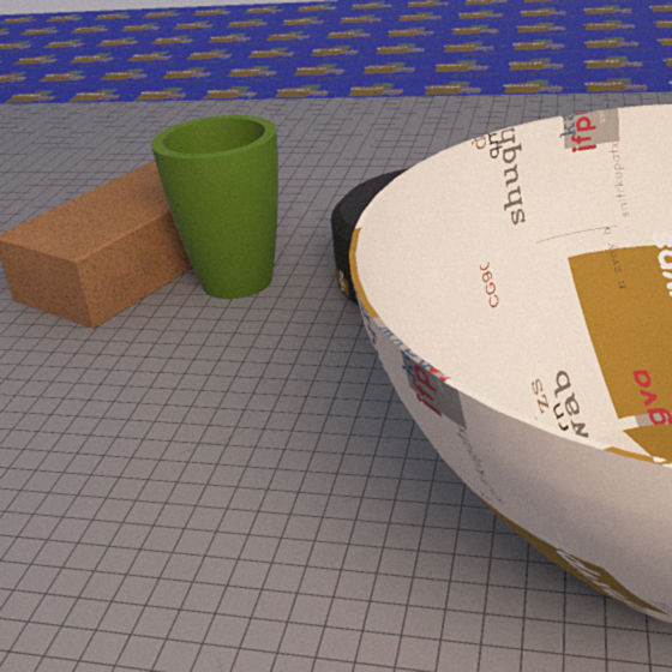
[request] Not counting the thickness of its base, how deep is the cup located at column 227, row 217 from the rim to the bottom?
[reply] 0.060 m.
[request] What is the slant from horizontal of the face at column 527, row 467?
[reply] 79°.
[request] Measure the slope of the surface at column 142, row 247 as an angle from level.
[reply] 90°.
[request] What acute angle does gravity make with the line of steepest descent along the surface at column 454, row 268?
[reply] 26°.
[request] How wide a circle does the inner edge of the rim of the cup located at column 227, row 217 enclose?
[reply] 0.041 m.
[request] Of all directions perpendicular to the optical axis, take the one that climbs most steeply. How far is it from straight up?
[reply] 31°.
